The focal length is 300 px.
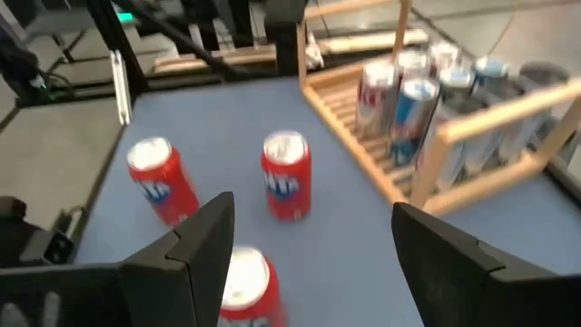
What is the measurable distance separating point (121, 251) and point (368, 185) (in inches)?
14.62

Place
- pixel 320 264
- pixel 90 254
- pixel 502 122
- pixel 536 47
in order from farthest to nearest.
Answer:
pixel 536 47 > pixel 90 254 > pixel 320 264 > pixel 502 122

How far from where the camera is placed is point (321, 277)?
369 millimetres

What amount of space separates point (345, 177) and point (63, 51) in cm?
307.7

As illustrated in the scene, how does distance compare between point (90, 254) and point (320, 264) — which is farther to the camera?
point (90, 254)

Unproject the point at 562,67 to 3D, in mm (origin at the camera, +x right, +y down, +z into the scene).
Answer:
(1955, -693, 2148)

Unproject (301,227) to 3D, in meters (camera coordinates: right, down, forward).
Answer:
(0.011, 0.091, 0.422)

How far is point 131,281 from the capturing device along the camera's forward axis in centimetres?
3.2

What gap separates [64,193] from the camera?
142.7 centimetres

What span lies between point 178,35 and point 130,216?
1.286ft

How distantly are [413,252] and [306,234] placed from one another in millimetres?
325

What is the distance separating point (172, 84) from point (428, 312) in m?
0.720

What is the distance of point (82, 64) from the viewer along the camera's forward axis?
248.1 cm

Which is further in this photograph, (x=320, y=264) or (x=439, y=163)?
(x=320, y=264)

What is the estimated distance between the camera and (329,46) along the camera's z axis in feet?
2.546

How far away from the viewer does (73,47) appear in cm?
266.5

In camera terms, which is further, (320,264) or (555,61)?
(555,61)

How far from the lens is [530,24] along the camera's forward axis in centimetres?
268.1

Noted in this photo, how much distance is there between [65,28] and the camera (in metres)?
2.386

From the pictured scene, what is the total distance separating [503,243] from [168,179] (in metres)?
0.442

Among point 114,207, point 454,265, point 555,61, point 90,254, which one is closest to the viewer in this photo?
point 454,265

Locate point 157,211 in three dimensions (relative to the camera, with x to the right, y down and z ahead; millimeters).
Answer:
(-186, 66, 405)

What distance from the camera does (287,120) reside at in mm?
596
